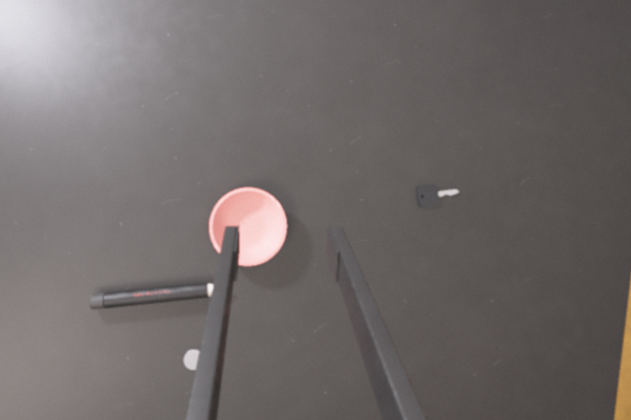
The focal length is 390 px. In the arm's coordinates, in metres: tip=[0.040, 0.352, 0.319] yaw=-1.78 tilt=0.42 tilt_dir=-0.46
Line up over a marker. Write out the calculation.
Marker: pixel (150, 295)
Spot straight below the gripper: (243, 220)
Gap right in the picture ≈ -0.098 m
Gap up in the picture ≈ -0.079 m
Picture right, in the arm's axes = (cos(yaw), sin(yaw)) = (cos(-1.78), sin(-1.78)) = (-0.208, -0.978)
Picture up, in the arm's axes = (-sin(yaw), cos(yaw)) = (0.978, -0.208)
Move = gap right × picture right + gap up × picture up = -0.098 × (-0.208, -0.978) + (-0.079) × (0.978, -0.208) = (-0.057, 0.112) m
Goal = tip + move = (0.040, 0.352) + (-0.057, 0.112) = (-0.017, 0.464) m
Length of the move = √((-0.057)² + 0.112²) = 0.126 m
Lined up to begin with (within 0.02 m)? 0.126 ≥ 0.02, so no
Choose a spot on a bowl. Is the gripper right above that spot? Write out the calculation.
Bowl: pixel (253, 221)
Spot straight below the gripper: (243, 220)
Gap right in the picture ≈ 0.010 m
Gap up in the picture ≈ -0.001 m
Picture right, in the arm's axes = (cos(yaw), sin(yaw)) = (cos(-1.78), sin(-1.78)) = (-0.208, -0.978)
Picture up, in the arm's axes = (-sin(yaw), cos(yaw)) = (0.978, -0.208)
Move = gap right × picture right + gap up × picture up = 0.010 × (-0.208, -0.978) + (-0.001) × (0.978, -0.208) = (-0.003, -0.010) m
Goal = tip + move = (0.040, 0.352) + (-0.003, -0.010) = (0.037, 0.342) m
Length of the move = √((-0.003)² + (-0.010)²) = 0.010 m
Lined up (within 0.02 m)? 0.010 < 0.02, so yes
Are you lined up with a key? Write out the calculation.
Key: pixel (431, 195)
Spot straight below the gripper: (243, 220)
Gap right in the picture ≈ 0.222 m
Gap up in the picture ≈ 0.031 m
Picture right, in the arm's axes = (cos(yaw), sin(yaw)) = (cos(-1.78), sin(-1.78)) = (-0.208, -0.978)
Picture up, in the arm's axes = (-sin(yaw), cos(yaw)) = (0.978, -0.208)
Move = gap right × picture right + gap up × picture up = 0.222 × (-0.208, -0.978) + 0.031 × (0.978, -0.208) = (-0.016, -0.224) m
Goal = tip + move = (0.040, 0.352) + (-0.016, -0.224) = (0.024, 0.128) m
Length of the move = √((-0.016)² + (-0.224)²) = 0.225 m
Lined up (within 0.02 m)? 0.225 ≥ 0.02, so no
